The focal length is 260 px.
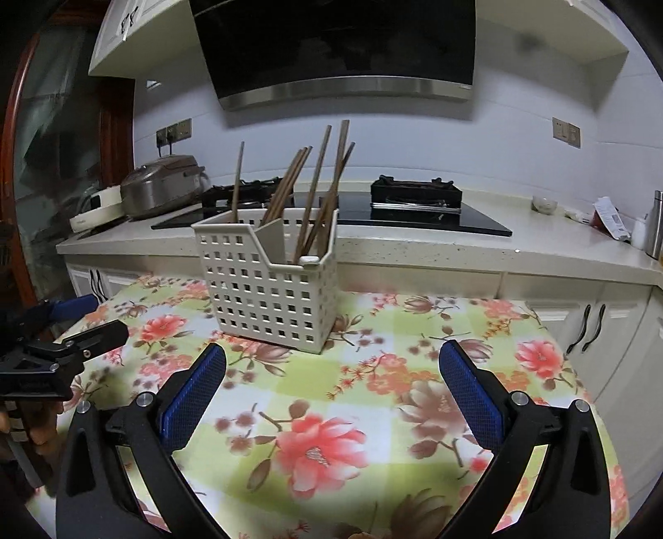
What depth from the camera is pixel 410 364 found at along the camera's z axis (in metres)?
0.258

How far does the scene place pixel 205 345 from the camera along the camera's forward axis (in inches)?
11.33

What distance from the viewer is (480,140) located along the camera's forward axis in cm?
73.0

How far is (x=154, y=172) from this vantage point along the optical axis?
2.160 feet

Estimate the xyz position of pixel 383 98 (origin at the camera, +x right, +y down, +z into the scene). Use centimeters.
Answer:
(18.0, -62.8, 74.7)

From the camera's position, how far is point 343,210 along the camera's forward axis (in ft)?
1.678

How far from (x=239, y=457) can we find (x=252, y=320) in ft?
0.519

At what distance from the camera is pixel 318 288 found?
0.806 ft

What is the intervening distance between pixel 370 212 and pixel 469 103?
686 millimetres

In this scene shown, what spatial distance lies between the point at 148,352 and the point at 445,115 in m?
1.044

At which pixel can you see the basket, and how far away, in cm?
(268, 285), 25.3 cm

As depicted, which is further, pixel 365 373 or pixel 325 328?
pixel 325 328

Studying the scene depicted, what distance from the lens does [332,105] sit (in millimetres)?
789

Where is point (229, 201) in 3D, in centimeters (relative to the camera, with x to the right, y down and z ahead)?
(-28.0, -19.6, 63.2)

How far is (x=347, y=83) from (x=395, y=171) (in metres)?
0.359

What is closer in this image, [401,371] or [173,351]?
[401,371]

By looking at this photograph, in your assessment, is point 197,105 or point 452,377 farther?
point 197,105

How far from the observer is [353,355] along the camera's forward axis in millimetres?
276
